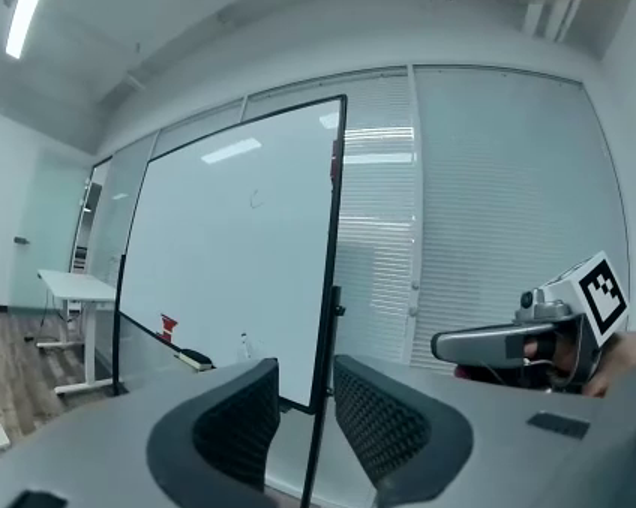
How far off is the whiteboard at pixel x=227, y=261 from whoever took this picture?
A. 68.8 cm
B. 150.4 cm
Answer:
A
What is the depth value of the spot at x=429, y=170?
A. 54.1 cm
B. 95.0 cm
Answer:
B
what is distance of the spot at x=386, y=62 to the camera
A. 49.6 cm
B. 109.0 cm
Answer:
B
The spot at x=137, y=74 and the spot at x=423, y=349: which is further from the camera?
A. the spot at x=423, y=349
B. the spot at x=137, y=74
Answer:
B
